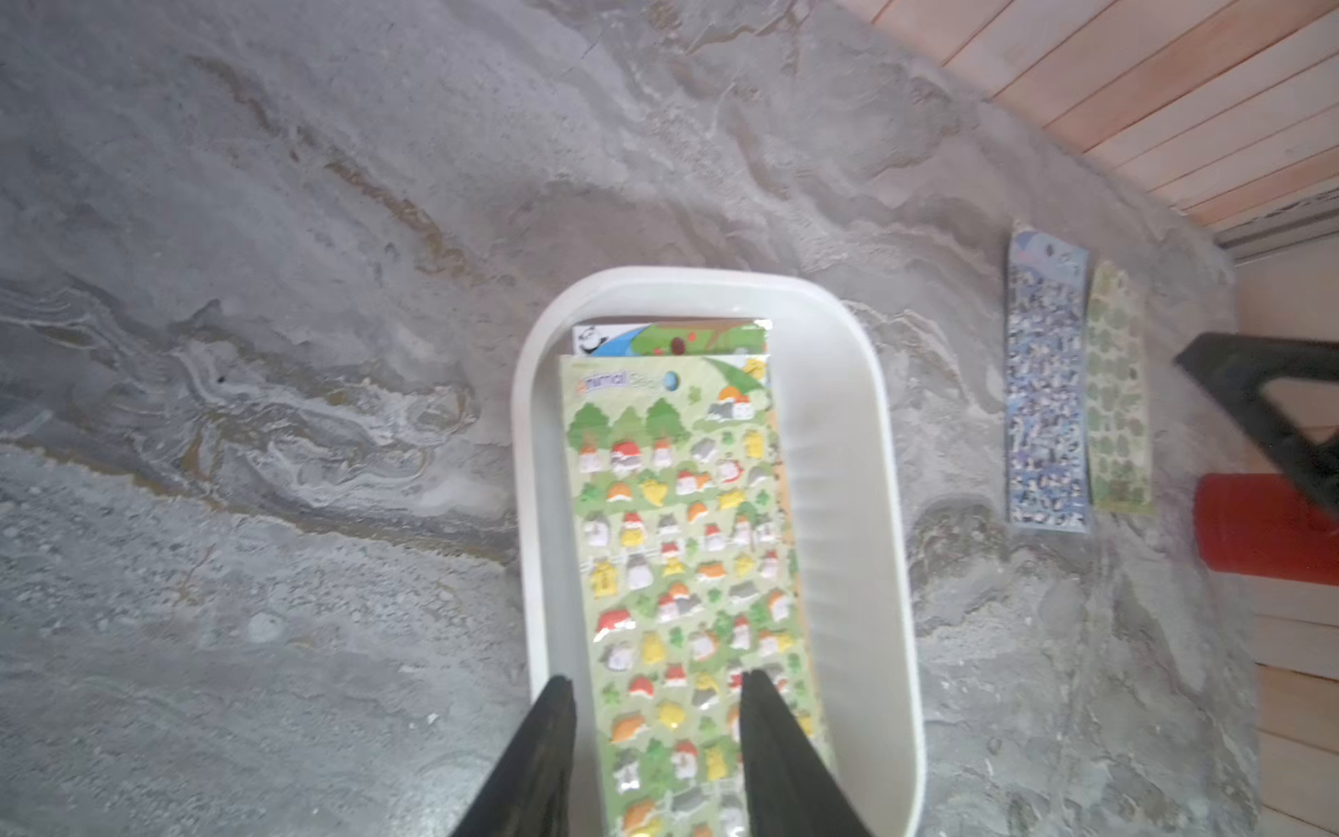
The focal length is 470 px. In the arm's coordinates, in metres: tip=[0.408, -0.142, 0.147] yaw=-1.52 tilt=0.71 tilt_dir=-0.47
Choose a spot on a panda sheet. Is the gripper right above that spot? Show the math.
Panda sheet: pixel (667, 340)
Spot straight below the gripper: (546, 582)
Offset right in the picture ≈ 0.039 m
Offset up in the picture ≈ 0.095 m
Picture right, in the arm's axes = (cos(yaw), sin(yaw)) = (cos(-1.52), sin(-1.52)) = (0.051, -0.999)
Picture up, in the arm's axes = (-sin(yaw), cos(yaw)) = (0.999, 0.051)
Move = offset right × picture right + offset up × picture up = 0.039 × (0.051, -0.999) + 0.095 × (0.999, 0.051) = (0.097, -0.034) m
Target = tip + move = (0.408, -0.142) + (0.097, -0.034) = (0.505, -0.176) m
Length of the move = √(0.097² + (-0.034)²) = 0.103 m
Lined up (within 0.02 m)? 0.103 ≥ 0.02, so no
